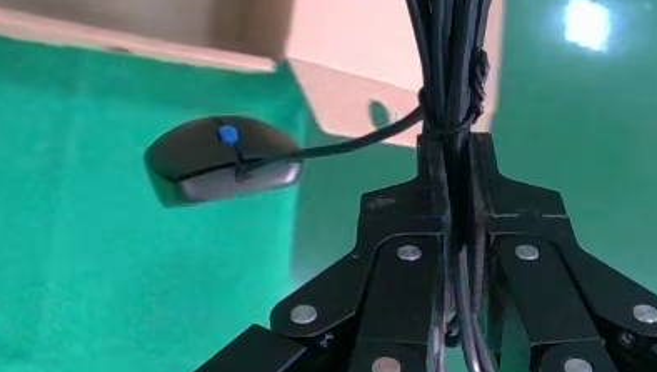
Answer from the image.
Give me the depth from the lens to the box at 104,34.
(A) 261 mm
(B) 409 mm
B
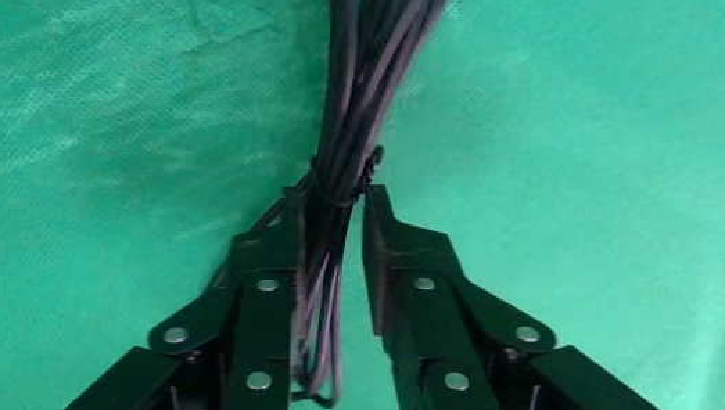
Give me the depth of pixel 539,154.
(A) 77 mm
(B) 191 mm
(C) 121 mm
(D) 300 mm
B
